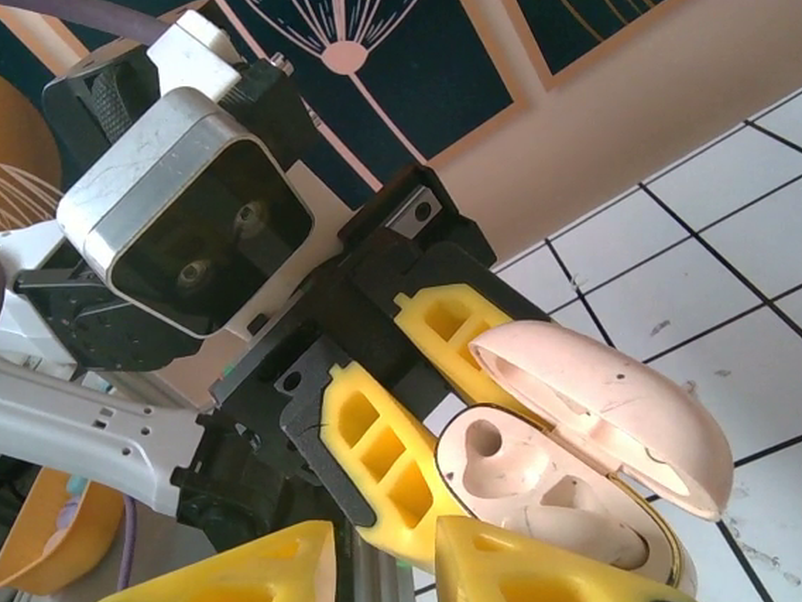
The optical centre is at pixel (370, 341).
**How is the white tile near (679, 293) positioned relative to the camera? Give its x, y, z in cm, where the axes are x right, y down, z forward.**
(23.7, -3.6, 42.5)

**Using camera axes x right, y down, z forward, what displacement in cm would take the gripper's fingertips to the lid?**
(3.7, -2.3, -0.6)

